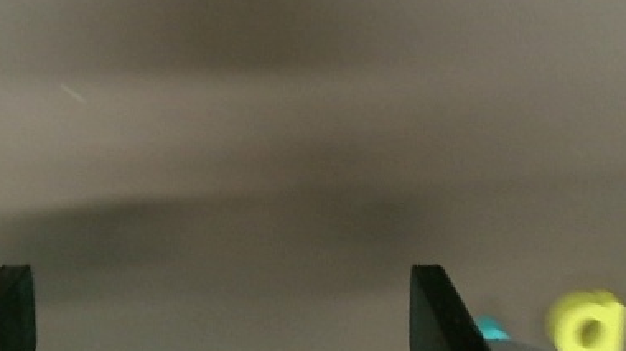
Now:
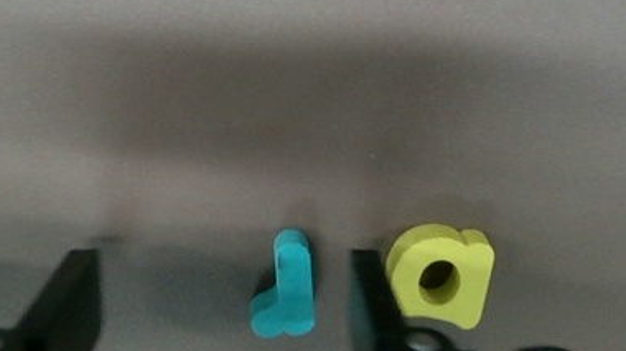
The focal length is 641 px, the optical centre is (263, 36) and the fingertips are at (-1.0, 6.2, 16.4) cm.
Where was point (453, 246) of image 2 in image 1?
[595, 308]
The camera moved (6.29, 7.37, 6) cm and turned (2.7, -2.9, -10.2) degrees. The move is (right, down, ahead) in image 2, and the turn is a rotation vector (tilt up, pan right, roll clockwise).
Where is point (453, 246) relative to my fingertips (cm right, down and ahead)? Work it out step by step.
In image 1: (595, 308)
Lens distortion: small
Corrected for the turn = (595, 308) rotated by (-2.7, 2.9, 10.2) degrees = (586, 413)
Disparity in y = 413 - 246 = 167 px
Pixels from centre = 413 - 36 = 377 px
Depth = (focal length * move down - pixels from centre * move ahead) / disparity = (641 * 7.37 - 377 * 6) / 167 = (4724.17 - 2262) / 167 = 2462.17 / 167 = 14.7 cm
Right of the camera = (x - centre x) * depth / focal length = (453 - 263) * 14.7 / 641 = 4.4 cm
Down from the camera = (y - centre y) * depth / focal length = (246 - 36) * 14.7 / 641 = 4.8 cm
From the fingertips = (right, down, depth) - fingertips = (4.4, 4.8, 14.7) - (-1.0, 6.2, 16.4) = (5.4, -1.4, -1.7) cm
Between the fingers? no
